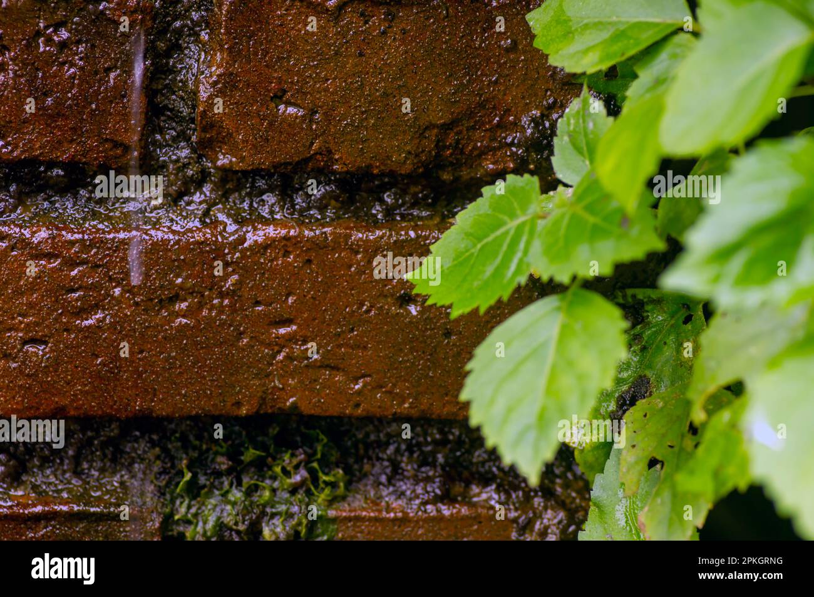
Tell me the distance from the camera to the red brick located at (422, 524). Measure in inches. No need to be exact.
9 inches
